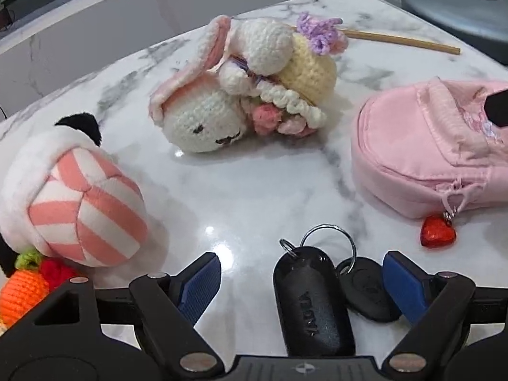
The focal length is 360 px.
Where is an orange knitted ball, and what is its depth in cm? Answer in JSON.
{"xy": [25, 289], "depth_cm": 12.8}
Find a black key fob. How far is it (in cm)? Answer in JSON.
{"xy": [311, 304], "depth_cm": 14.3}
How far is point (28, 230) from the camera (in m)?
0.136
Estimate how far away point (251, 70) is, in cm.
19.1
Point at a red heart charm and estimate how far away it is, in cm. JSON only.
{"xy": [439, 233], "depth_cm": 17.1}
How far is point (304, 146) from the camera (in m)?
0.234
